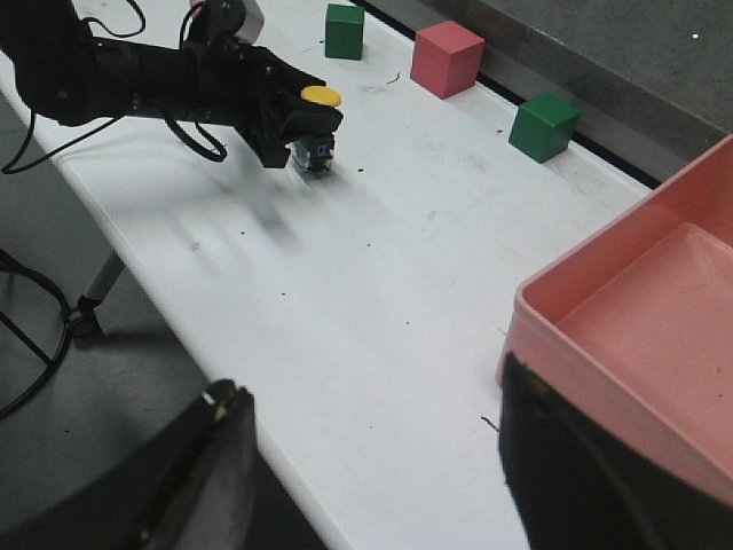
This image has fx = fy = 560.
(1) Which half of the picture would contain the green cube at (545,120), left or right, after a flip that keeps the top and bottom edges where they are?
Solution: left
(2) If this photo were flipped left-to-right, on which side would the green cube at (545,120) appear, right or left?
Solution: left
